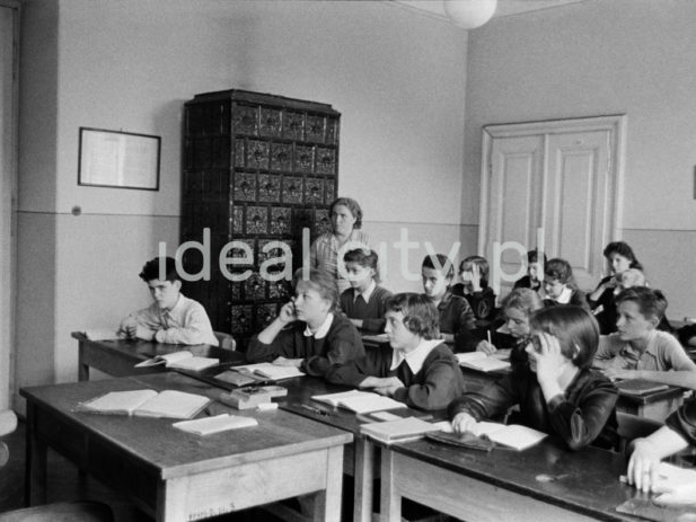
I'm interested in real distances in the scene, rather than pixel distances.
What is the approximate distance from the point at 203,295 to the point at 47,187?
1262 millimetres

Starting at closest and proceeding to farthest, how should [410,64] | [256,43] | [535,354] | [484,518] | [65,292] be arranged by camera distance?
1. [484,518]
2. [535,354]
3. [65,292]
4. [256,43]
5. [410,64]

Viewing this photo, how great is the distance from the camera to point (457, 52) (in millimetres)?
8065

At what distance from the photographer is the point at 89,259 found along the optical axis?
5.36 m

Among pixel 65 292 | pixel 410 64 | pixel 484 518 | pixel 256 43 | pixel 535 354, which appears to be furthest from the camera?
pixel 410 64

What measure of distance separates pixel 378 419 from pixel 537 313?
0.64 m

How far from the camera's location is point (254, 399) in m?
2.83

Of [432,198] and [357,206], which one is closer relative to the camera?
[357,206]

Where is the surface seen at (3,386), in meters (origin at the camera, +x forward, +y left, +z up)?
(5.54, 2.41, -0.88)

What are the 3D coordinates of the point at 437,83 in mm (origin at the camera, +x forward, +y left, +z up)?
(7882, -890, 1769)

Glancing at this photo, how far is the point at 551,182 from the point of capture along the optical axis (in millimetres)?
7615

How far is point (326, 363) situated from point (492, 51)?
5452 millimetres

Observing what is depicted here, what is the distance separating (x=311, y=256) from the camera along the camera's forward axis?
19.0 feet

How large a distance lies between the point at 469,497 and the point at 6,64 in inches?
183

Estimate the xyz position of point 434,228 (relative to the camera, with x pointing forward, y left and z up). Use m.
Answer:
(7.98, -0.88, 0.33)

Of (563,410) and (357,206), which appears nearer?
(563,410)

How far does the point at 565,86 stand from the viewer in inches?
293

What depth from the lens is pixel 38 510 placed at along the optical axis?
7.83ft

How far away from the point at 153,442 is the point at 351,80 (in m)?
5.20

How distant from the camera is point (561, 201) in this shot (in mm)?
7548

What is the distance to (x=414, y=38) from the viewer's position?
24.9ft

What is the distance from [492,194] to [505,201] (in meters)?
0.16
